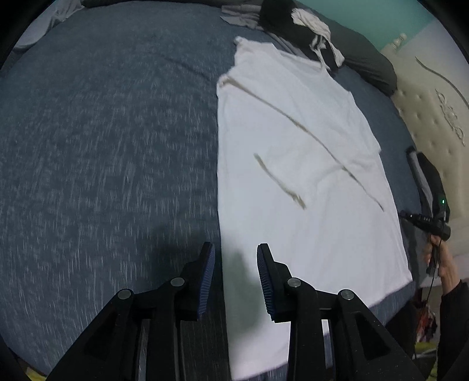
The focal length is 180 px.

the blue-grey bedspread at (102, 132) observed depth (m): 0.167
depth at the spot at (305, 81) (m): 0.357
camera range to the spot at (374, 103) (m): 0.588
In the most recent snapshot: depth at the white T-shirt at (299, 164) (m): 0.250
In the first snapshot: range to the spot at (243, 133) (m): 0.233
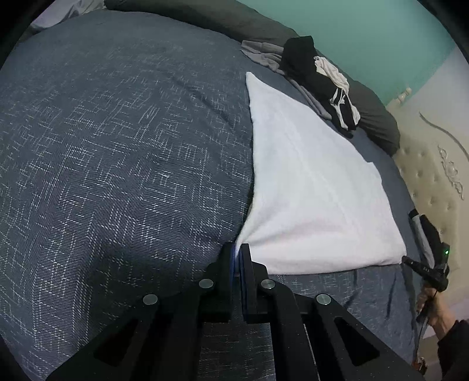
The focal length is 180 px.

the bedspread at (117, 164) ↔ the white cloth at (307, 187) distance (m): 0.183
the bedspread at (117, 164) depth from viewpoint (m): 0.102
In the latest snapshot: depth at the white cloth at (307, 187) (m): 0.189
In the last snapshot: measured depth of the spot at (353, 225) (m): 0.206
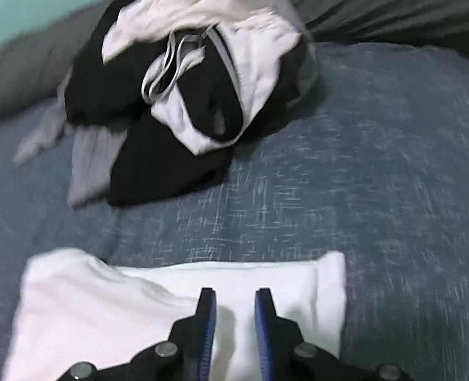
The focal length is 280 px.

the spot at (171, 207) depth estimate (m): 0.251
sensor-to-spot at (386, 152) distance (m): 0.248
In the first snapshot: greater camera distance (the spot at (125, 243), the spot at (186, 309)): spot at (125, 243)
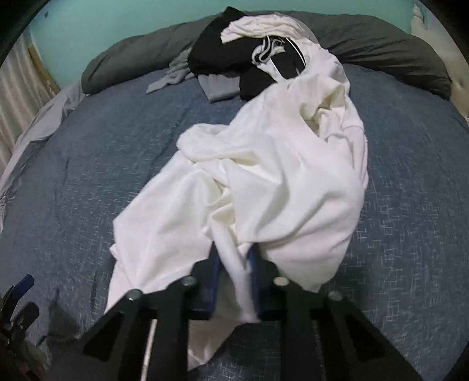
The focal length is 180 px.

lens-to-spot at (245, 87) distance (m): 0.298
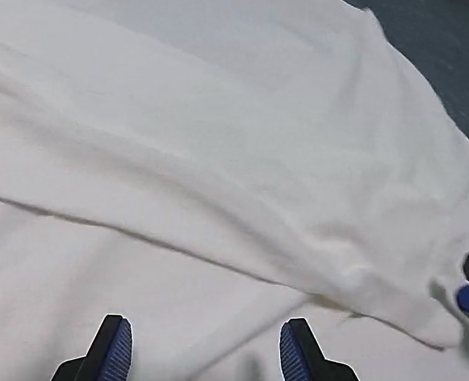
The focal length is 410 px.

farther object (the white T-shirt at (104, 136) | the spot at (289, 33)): spot at (289, 33)
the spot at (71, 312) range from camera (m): 0.132
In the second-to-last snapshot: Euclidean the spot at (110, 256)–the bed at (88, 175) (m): 0.199
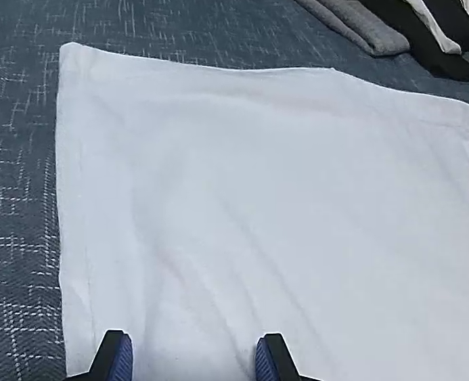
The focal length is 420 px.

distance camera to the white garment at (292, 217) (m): 0.169
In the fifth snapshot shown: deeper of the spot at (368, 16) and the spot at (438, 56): spot at (438, 56)
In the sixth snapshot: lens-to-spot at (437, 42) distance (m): 0.415
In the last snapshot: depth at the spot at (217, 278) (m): 0.140
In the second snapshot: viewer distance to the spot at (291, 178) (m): 0.183
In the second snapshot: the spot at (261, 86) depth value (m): 0.279
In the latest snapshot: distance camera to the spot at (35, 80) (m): 0.195
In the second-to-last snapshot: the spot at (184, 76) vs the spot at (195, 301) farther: spot at (184, 76)
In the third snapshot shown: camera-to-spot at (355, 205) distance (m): 0.214
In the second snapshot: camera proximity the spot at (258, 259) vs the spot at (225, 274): spot at (225, 274)
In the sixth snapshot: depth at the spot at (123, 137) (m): 0.175
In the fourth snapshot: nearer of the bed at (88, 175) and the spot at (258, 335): spot at (258, 335)
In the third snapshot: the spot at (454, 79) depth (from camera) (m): 0.321
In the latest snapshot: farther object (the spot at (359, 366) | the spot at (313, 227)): spot at (313, 227)
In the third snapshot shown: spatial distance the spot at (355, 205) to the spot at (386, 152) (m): 0.080
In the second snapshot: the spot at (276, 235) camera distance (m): 0.137
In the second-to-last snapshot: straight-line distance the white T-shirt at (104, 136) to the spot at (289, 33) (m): 0.207
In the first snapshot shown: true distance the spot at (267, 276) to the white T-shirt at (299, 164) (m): 0.205
